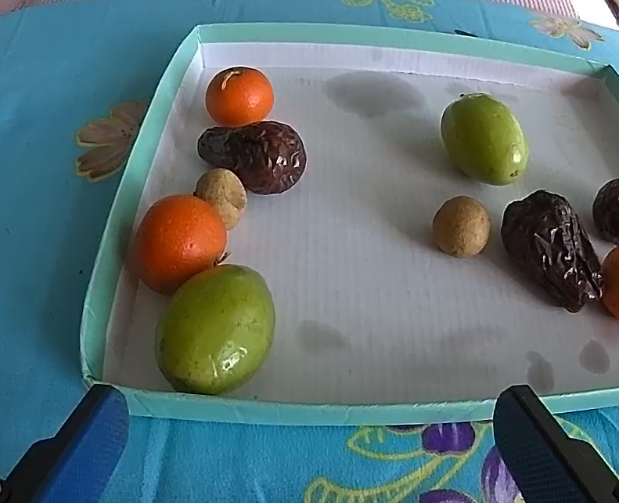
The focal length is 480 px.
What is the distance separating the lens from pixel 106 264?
0.567 feet

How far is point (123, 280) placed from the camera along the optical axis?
0.599ft

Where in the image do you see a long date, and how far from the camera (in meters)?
(549, 248), 0.182 meters

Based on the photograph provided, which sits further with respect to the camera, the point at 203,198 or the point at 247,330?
the point at 203,198

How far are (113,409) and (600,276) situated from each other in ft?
0.637

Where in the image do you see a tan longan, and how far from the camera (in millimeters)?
(222, 197), 199 millimeters

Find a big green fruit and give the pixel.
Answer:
(214, 331)

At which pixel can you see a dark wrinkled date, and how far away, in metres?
(253, 156), 0.205 metres

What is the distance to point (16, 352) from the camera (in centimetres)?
17.2

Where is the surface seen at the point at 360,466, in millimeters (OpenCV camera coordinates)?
(18, 75, 155)

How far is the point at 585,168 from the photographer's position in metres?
0.252

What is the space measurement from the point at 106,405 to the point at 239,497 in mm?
74

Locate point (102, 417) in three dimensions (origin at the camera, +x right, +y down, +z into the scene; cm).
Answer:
(-4.5, 3.6, 9.3)

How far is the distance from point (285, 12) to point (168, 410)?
315 millimetres

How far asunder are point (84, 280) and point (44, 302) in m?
0.021

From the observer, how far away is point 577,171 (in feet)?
0.820

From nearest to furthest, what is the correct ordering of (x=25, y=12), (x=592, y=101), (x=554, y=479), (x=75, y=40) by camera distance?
(x=554, y=479) → (x=592, y=101) → (x=75, y=40) → (x=25, y=12)

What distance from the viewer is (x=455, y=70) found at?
0.296 metres

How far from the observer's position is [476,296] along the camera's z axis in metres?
0.197

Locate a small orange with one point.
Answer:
[240, 97]

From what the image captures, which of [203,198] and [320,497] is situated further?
[203,198]

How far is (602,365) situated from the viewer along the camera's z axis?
178 millimetres
